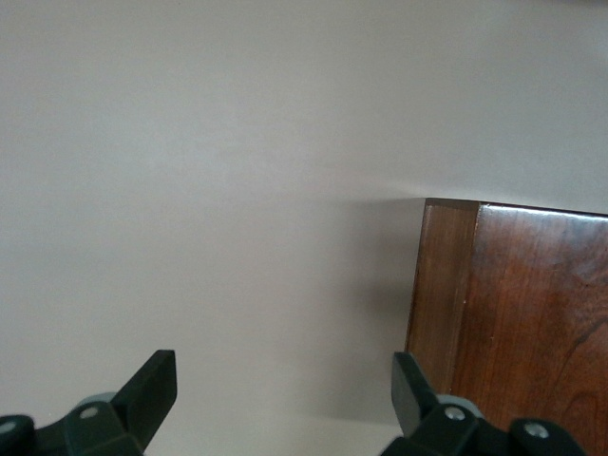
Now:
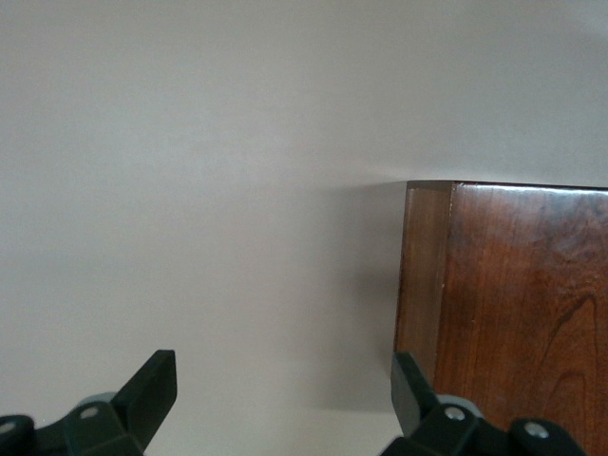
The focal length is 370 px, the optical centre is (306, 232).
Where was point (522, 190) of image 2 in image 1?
[545, 214]
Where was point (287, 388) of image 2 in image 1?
[295, 394]
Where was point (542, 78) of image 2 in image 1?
[561, 106]
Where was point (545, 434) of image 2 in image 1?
on the gripper
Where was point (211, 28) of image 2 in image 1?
[244, 39]
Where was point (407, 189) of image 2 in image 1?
[425, 206]
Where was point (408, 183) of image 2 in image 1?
[426, 200]
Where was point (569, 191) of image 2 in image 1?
[590, 218]
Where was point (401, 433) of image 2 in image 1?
on the gripper
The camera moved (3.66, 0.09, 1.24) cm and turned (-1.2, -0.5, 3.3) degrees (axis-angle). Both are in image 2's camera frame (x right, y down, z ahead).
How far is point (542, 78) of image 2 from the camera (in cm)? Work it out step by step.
In image 1: (561, 106)
Lens distortion: small
With the camera's turn undone = (561, 106) rotated by (1.2, 0.5, -3.3) degrees = (560, 82)
Parallax in x = 560 - 542 = 18 px
Pixels from centre = 560 - 306 = 254 px
Depth = (focal length * move right - pixels from centre * move ahead) / parallax = (370 * 3.66 - 254 * 1.24) / 18 = (1354.2 - 314.96) / 18 = 1039.24 / 18 = 57.7 cm
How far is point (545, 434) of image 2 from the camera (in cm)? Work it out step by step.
In image 1: it moves with the camera, so can't triangulate
Depth: about 9.5 cm
